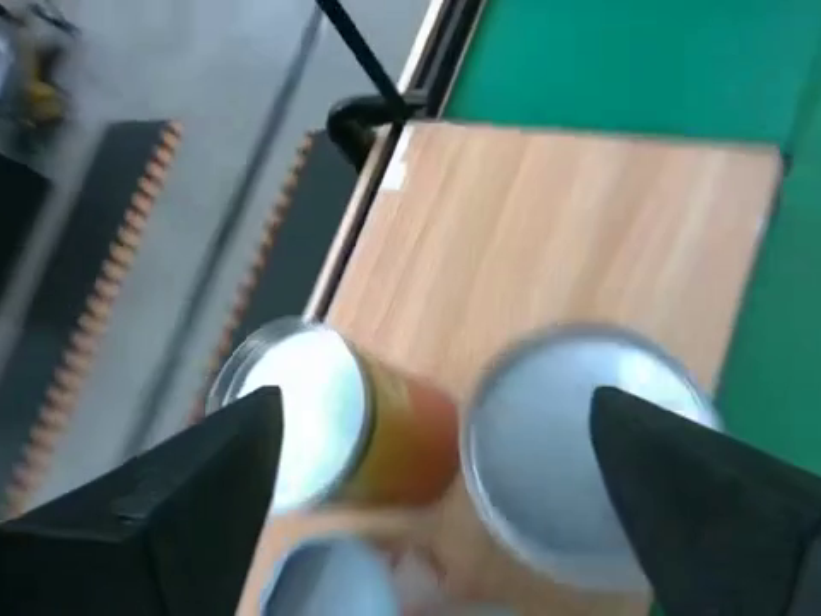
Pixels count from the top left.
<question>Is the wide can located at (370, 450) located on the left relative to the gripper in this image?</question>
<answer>yes</answer>
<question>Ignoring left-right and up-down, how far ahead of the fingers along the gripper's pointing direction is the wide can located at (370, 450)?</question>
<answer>approx. 0.052m</answer>
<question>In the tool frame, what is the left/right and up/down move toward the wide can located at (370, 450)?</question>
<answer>left 0.016m, down 0.045m</answer>
